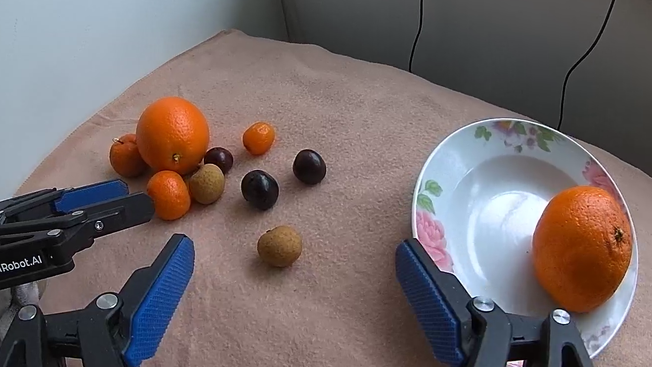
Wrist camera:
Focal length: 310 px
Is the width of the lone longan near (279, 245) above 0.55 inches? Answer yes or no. yes
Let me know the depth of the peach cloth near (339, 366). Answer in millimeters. 131 millimeters
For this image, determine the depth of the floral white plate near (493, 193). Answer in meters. 0.179 meters
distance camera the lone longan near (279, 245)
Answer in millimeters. 172 millimeters
